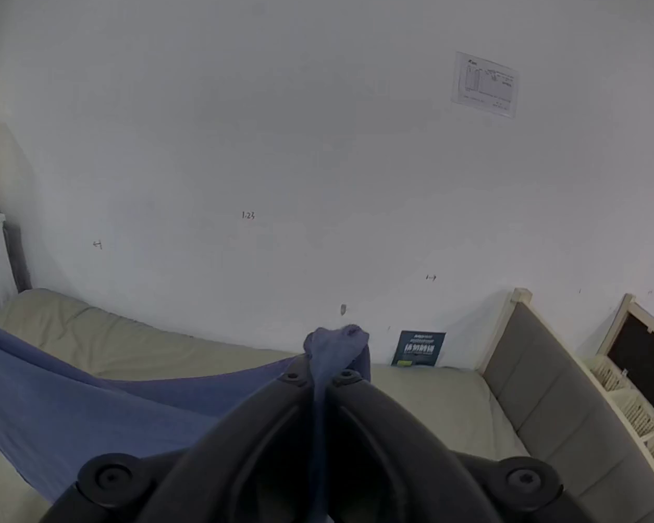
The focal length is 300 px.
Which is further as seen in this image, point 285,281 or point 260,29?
point 285,281

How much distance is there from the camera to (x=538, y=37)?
0.608m

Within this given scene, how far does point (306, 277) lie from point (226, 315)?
333 millimetres

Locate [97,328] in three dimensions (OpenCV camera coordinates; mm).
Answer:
(-855, 274, 878)

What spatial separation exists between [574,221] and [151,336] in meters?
1.615

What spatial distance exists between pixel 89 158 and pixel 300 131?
2.645ft

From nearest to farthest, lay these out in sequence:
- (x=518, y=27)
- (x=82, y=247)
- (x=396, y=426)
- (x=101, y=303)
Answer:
(x=396, y=426) < (x=518, y=27) < (x=82, y=247) < (x=101, y=303)

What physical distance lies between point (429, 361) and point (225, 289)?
0.807 meters

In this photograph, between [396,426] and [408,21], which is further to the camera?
[408,21]

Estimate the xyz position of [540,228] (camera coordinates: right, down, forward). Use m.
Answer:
(0.750, -0.100, 0.861)

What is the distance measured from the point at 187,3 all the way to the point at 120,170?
609mm

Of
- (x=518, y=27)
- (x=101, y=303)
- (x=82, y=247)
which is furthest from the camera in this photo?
(x=101, y=303)

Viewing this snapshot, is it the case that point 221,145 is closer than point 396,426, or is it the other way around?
point 396,426

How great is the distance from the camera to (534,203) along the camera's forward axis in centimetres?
83.2

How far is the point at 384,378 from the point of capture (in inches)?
38.32

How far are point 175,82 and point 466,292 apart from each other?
1191 mm

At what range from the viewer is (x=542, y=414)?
61.1 centimetres

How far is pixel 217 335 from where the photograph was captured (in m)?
1.047

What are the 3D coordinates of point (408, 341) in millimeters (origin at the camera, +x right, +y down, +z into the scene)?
(301, 300, 1045)

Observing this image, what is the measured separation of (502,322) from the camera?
951 mm

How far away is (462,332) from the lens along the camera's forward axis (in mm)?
1025

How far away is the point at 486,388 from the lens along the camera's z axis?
0.893m

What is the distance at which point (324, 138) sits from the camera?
31.15 inches
